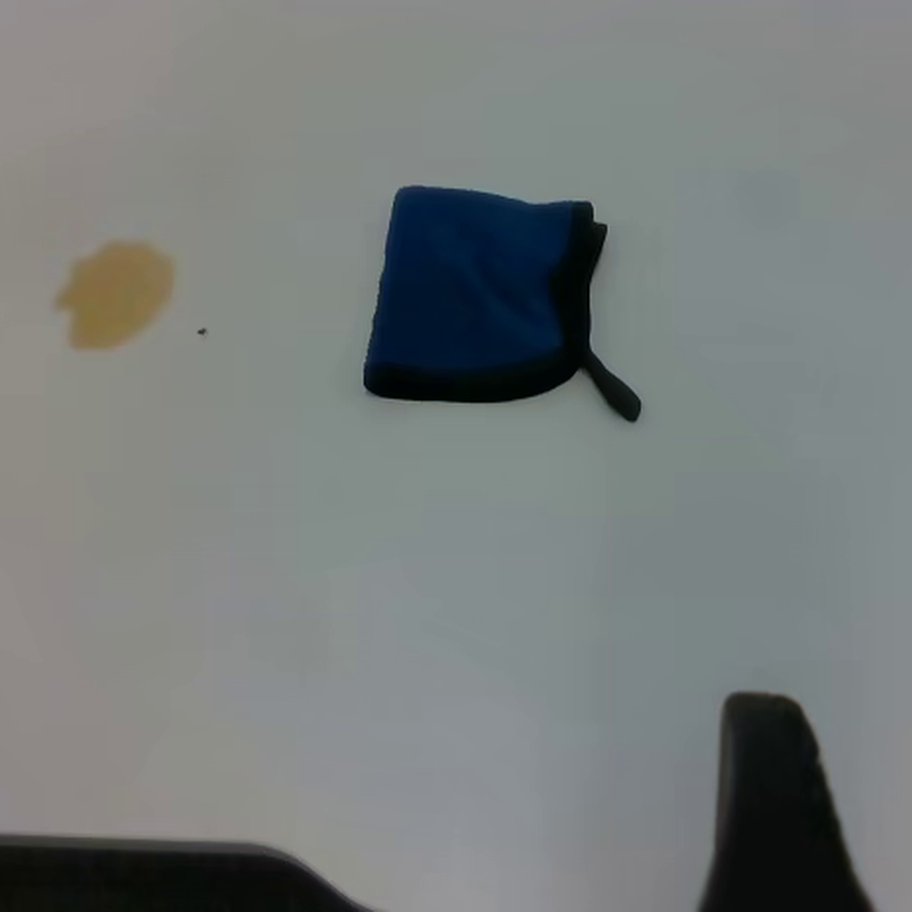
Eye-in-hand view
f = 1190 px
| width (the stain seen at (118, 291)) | 5.7 centimetres |
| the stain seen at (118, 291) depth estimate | 60.1 centimetres |
